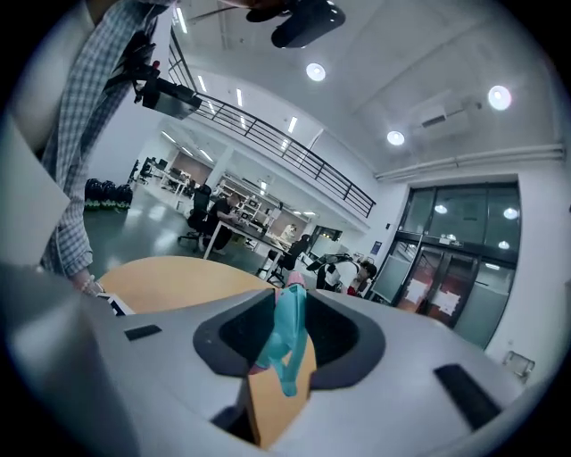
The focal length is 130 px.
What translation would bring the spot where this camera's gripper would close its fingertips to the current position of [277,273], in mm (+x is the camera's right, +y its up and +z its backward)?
(-216, -895, -2495)

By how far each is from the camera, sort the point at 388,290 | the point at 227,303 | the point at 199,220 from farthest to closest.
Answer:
the point at 388,290 → the point at 199,220 → the point at 227,303

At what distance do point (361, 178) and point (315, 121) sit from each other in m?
2.292

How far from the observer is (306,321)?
97 millimetres

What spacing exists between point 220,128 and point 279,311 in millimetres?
4424

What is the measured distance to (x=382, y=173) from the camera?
378.5 centimetres

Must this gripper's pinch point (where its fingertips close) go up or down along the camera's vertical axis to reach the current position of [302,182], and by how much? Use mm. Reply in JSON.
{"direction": "up", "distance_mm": 1272}

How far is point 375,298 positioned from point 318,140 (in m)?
4.797

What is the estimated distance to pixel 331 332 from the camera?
0.229ft

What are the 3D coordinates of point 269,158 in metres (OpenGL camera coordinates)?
(-0.515, 1.820, -3.372)

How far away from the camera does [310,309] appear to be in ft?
0.311

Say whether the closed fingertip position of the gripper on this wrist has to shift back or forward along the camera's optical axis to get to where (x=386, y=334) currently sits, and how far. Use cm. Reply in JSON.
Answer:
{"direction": "back", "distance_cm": 6.5}

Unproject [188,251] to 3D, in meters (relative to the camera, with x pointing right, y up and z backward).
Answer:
(-1.634, -0.408, -1.879)

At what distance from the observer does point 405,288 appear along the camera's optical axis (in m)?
2.411

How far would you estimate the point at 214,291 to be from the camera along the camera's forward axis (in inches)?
19.64

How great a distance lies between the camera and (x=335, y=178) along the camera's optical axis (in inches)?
150.76

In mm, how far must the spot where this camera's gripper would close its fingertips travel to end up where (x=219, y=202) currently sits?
2399

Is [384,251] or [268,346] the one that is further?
[384,251]

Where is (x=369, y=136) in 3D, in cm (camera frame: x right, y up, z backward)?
(222.4, 248.5, -297.6)

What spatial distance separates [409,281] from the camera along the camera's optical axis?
7.935ft

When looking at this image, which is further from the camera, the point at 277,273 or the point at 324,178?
the point at 324,178

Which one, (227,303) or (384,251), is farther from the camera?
(384,251)

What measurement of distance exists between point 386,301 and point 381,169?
13.125ft

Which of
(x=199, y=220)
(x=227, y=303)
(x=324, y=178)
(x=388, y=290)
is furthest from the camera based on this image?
(x=324, y=178)

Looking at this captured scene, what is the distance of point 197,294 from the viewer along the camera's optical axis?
42.5cm

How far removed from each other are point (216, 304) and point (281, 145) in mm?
4203

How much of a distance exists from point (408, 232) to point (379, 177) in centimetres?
204.9
